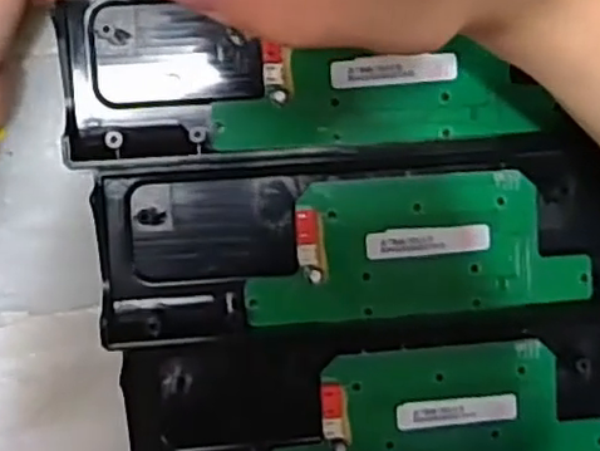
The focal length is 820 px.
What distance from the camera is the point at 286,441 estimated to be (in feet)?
1.072

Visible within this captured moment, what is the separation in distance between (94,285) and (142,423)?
59 millimetres

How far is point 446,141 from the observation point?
0.322m

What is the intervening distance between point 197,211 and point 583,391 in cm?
17.5

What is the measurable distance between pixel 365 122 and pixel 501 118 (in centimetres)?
5.4

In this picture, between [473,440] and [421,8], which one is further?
[473,440]

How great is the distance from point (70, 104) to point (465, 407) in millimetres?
195

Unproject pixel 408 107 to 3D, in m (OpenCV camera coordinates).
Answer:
(0.042, -0.046, 0.318)

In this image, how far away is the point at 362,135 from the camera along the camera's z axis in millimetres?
317

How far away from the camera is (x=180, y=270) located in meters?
0.323

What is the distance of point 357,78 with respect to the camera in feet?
1.034

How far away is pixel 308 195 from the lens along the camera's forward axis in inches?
12.48

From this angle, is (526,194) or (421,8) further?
(526,194)

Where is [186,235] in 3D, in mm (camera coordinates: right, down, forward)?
(-45, 4, 323)

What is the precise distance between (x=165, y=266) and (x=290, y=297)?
5.1 cm

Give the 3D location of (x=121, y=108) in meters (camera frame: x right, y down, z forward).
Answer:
(-0.070, -0.045, 0.317)

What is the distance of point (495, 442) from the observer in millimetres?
332

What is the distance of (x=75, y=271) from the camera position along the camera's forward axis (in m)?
0.316

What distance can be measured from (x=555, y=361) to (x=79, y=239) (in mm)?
196

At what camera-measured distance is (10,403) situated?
320 mm
